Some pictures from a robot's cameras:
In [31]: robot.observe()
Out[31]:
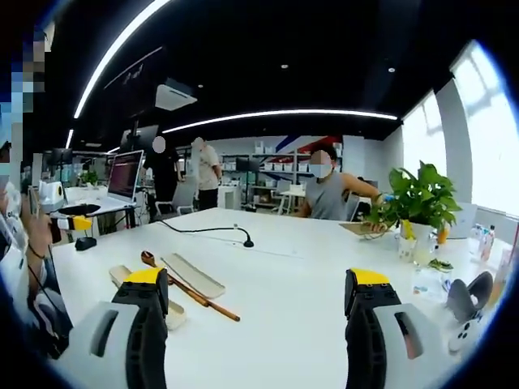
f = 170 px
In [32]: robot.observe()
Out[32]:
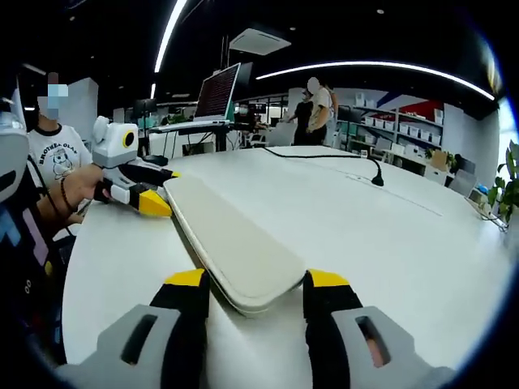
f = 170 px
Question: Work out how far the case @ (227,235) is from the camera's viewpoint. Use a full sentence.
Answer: From where the picture was taken, the case @ (227,235) is about 0.13 meters away.

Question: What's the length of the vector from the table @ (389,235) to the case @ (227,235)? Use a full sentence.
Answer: Measured point to point, the table @ (389,235) and the case @ (227,235) are 0.21 meters apart.

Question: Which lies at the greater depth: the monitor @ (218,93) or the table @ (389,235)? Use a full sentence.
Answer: Looking at the monitor @ (218,93) and the table @ (389,235), the one further back is the monitor.

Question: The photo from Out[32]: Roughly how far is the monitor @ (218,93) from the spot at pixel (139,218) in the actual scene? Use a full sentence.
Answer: The real-world distance between the monitor @ (218,93) and the spot at pixel (139,218) is approximately 0.61 meters.

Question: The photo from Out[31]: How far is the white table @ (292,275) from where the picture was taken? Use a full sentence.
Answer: The camera sees the white table @ (292,275) at a depth of 0.40 meters.

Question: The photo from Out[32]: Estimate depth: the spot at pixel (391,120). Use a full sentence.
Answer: Measured from the camera, the spot at pixel (391,120) is 3.17 meters away.

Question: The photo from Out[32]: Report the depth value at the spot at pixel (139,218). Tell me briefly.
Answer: The depth of the spot at pixel (139,218) is 0.19 meters.

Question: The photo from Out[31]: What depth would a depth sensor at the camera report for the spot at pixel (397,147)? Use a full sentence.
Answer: The camera is separated from the spot at pixel (397,147) by 2.97 meters.

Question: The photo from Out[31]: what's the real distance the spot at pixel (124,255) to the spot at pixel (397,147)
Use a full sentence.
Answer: Between the spot at pixel (124,255) and the spot at pixel (397,147), the distance is 4.77 meters.

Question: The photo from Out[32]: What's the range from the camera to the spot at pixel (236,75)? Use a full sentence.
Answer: The spot at pixel (236,75) is at a depth of 0.52 meters.

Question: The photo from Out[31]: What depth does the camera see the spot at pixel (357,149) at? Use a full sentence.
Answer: From where the picture was taken, the spot at pixel (357,149) is about 4.20 meters away.

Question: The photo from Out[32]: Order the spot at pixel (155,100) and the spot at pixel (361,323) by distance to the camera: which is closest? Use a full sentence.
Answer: Of the spot at pixel (155,100) and the spot at pixel (361,323), the one in front from the camera's view is the spot at pixel (361,323).

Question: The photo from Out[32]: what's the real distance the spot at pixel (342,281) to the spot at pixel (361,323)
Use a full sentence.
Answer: Taking depth into account, the spot at pixel (342,281) and the spot at pixel (361,323) are 0.04 meters apart.

